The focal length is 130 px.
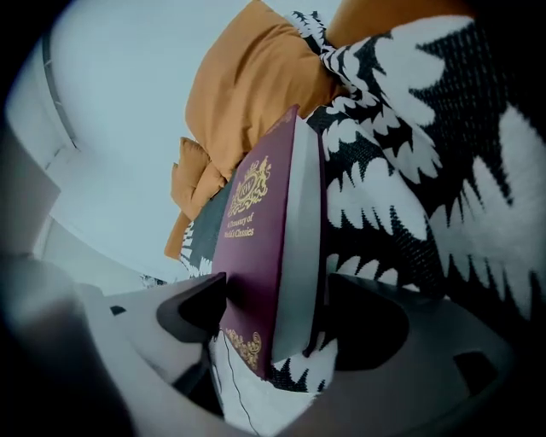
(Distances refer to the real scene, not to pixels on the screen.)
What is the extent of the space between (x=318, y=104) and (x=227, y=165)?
0.36 m

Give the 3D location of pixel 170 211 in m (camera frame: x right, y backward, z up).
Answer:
(-1.226, -1.275, 0.033)

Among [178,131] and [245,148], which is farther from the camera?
[178,131]

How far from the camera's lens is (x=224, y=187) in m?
0.55

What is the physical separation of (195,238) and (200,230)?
6.5 centimetres

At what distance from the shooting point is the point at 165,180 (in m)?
1.06

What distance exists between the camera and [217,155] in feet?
1.43

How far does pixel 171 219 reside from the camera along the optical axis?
1.34 m

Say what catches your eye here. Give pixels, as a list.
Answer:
- book (252,248)

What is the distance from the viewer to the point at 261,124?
276 millimetres

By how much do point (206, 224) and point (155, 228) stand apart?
4.995 feet

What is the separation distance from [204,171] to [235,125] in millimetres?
413

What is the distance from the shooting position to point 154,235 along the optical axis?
1.41 metres

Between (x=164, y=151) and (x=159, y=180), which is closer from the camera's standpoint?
(x=164, y=151)

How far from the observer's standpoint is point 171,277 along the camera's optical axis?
148.8cm

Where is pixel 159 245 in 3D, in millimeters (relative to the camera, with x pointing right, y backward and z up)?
(-1678, -1478, -457)

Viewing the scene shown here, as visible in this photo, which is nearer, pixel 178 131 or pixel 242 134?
pixel 242 134

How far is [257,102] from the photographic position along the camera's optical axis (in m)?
0.24
